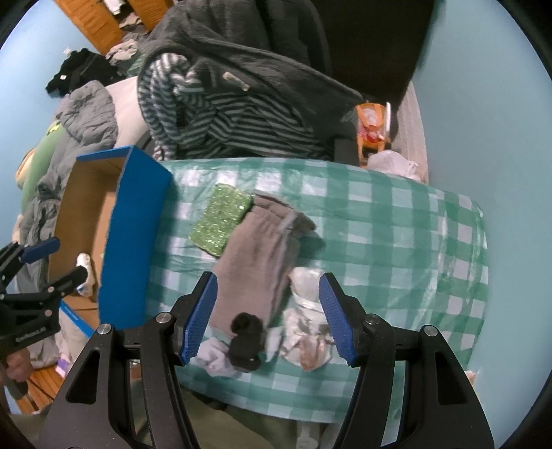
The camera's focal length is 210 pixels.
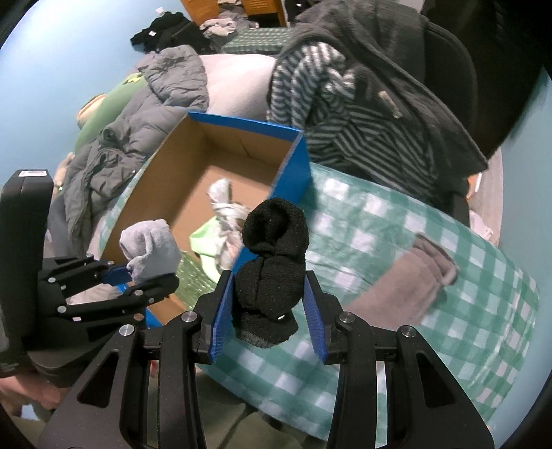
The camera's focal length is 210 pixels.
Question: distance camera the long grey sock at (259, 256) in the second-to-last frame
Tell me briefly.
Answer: It's about 255 mm away.

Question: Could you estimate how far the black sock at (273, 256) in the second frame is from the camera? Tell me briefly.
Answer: I'd say 110 mm.

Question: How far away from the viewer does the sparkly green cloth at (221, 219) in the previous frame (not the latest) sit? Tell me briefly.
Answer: Roughly 299 mm.

